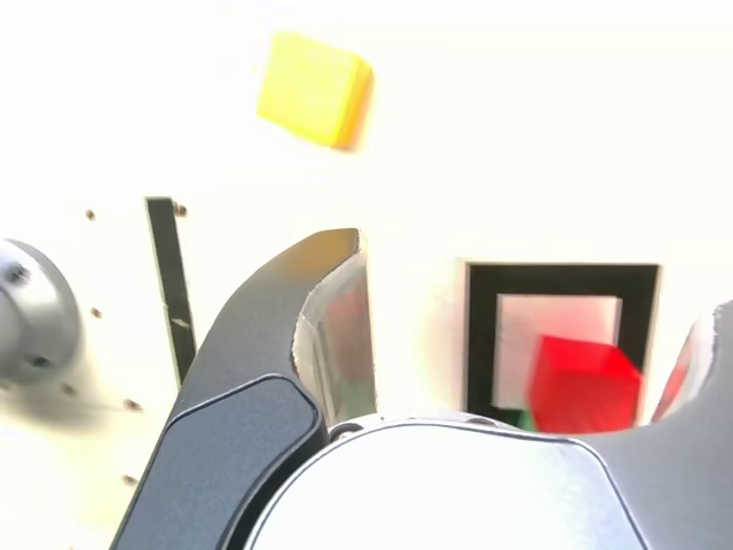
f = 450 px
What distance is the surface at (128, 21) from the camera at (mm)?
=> About 244 mm.
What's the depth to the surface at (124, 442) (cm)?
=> About 32.6 cm.
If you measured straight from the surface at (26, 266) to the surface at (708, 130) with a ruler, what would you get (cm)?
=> About 39.1 cm.
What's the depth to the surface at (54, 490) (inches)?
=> About 13.9 in.
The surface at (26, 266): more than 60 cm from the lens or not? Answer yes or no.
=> No.
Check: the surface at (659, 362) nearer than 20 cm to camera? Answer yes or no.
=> No.
